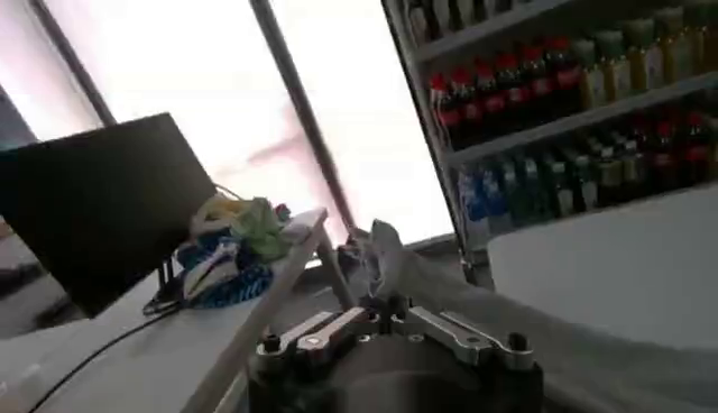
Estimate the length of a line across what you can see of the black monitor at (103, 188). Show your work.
Real size ≈ 30.5 cm
Edges: (64, 138), (161, 263)
Size in the image = √((161 − 64)² + (263 − 138)²) = 158 px
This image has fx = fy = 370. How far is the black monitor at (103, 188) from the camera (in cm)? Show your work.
Depth = focal length × real size ÷ size in the image = 370 × 30.5 ÷ 158 = 71.4 cm
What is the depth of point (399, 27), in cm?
106.6
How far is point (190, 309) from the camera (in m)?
0.752
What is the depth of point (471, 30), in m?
1.113
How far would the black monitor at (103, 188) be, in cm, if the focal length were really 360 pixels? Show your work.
Depth = focal length × real size ÷ size in the image = 360 × 30.5 ÷ 158 = 69.5 cm
